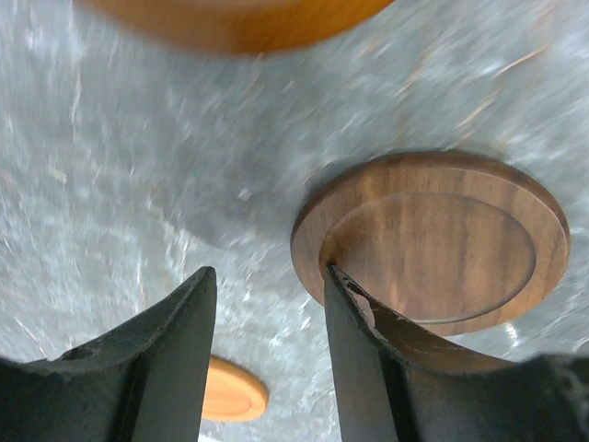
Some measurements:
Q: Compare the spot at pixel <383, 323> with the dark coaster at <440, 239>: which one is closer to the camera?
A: spot at pixel <383, 323>
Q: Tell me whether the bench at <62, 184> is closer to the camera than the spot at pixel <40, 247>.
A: Yes.
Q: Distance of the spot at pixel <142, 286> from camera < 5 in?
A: No.
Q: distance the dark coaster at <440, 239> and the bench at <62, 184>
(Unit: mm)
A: 139
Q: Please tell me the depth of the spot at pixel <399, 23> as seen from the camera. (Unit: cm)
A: 9.3
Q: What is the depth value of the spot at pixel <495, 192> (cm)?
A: 11.6
